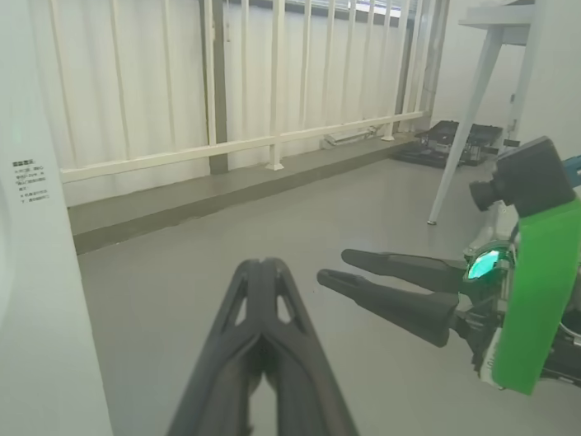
the depth at the point at (411, 353)? Roughly is fine.
0.9m
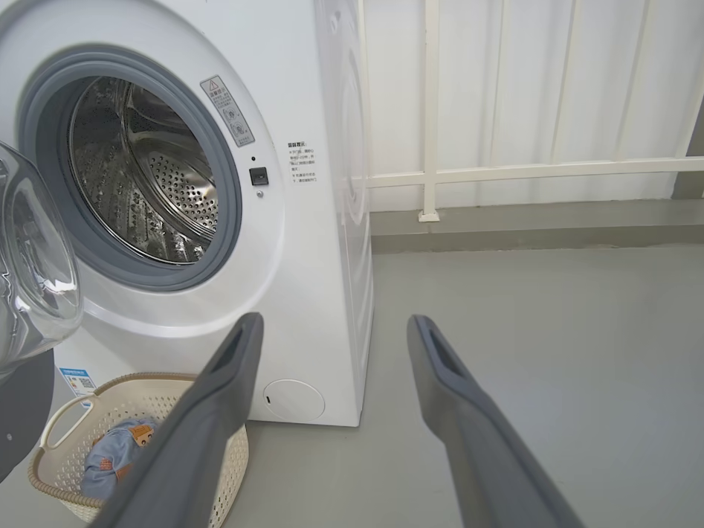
the depth at the point at (275, 208)? Roughly is fine.
0.5m
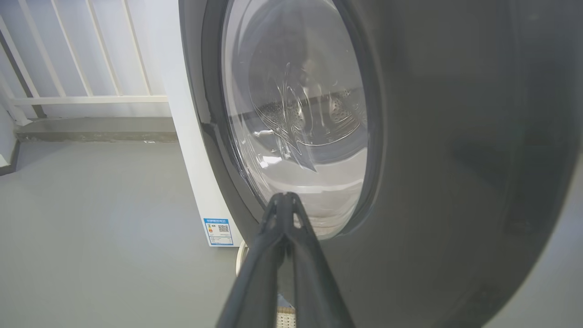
the depth at the point at (128, 187)? Roughly is fine.
0.9m
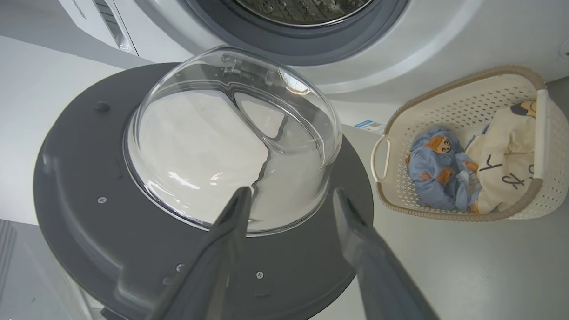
the depth at the point at (211, 16)? Roughly is fine.
0.4m
